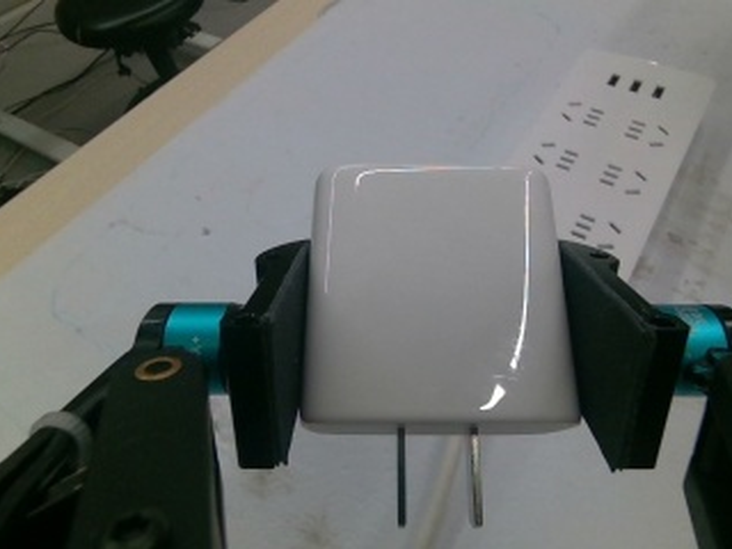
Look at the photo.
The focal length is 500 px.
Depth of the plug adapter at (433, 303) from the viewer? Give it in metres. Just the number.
0.096
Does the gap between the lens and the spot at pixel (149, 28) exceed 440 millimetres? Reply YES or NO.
YES
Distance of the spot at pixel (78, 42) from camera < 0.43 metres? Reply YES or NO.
NO
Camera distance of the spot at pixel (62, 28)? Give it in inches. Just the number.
42.6
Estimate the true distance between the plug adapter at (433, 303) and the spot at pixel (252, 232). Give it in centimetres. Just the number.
24.0
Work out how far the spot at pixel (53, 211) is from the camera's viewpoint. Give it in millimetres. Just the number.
371
